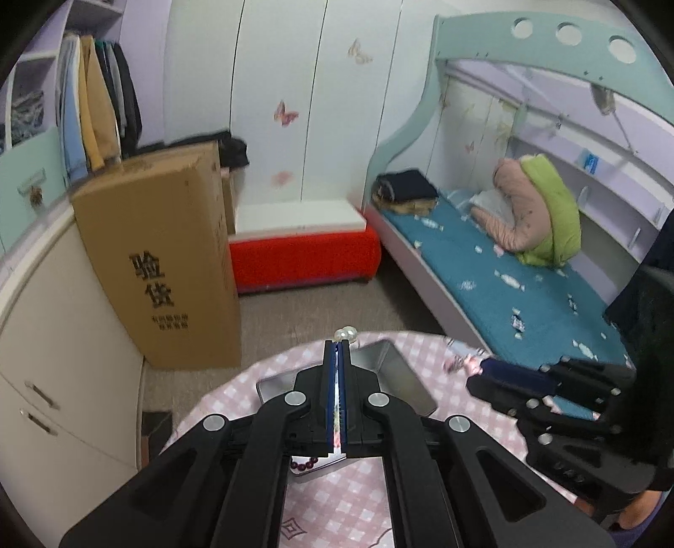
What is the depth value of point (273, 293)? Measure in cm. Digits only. 140.5
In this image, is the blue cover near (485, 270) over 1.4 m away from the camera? No.
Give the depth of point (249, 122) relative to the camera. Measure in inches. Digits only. 42.2
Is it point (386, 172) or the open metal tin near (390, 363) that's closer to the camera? open metal tin near (390, 363)
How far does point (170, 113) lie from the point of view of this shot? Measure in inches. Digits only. 34.1
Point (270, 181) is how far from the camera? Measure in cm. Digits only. 132.1
